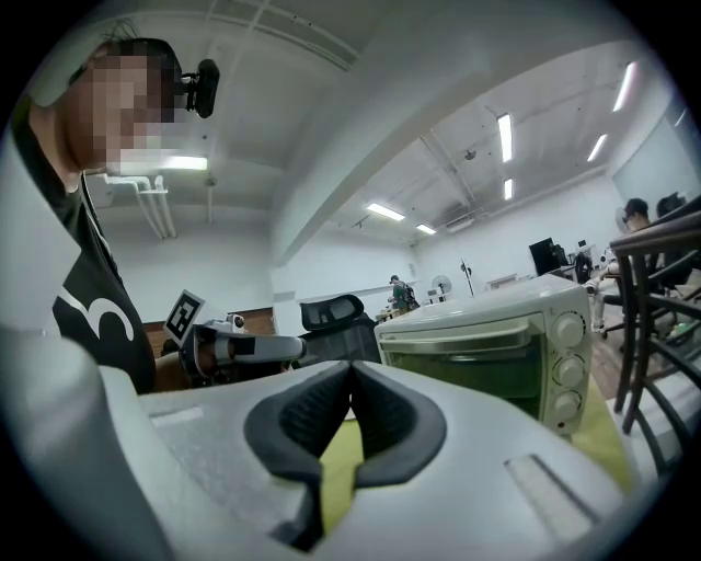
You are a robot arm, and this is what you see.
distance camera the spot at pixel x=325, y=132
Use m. About 1.43 m.
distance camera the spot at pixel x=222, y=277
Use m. About 2.37 m.
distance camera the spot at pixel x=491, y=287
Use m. About 4.16 m.
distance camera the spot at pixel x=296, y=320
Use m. About 2.96 m.
